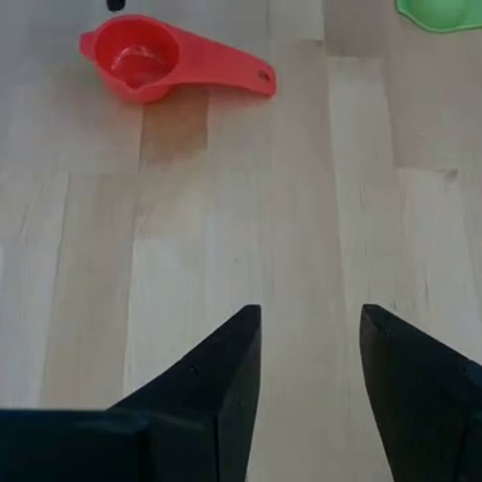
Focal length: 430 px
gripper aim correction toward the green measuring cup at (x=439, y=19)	Right: 134 millimetres; up: 111 millimetres
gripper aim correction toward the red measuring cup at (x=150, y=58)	Left: 99 millimetres; up: 77 millimetres
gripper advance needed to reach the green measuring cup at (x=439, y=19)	312 millimetres
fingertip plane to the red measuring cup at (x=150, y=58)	251 millimetres
